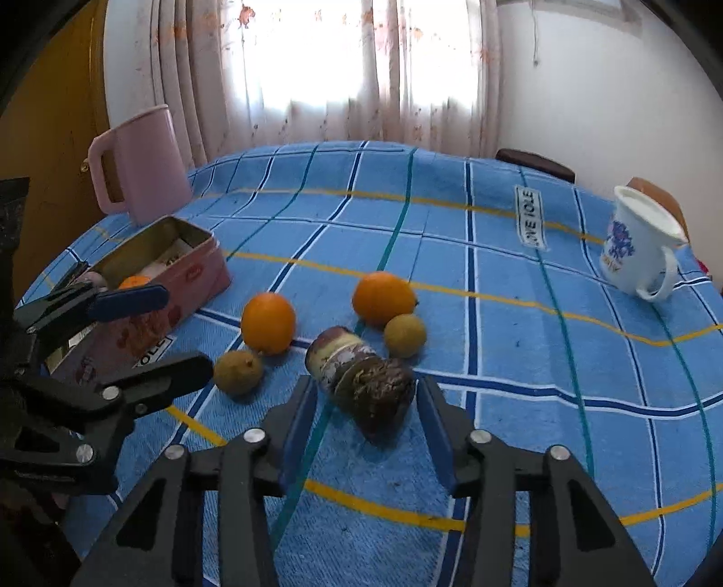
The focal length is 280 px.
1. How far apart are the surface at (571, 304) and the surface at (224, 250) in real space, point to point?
Approximately 34.2 centimetres
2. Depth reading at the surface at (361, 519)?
Approximately 9.7 centimetres
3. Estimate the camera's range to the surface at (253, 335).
Approximately 15.4 centimetres
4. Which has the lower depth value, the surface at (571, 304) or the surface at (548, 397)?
The surface at (548, 397)
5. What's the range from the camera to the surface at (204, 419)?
Approximately 13.2 centimetres
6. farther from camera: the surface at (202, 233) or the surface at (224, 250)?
The surface at (224, 250)
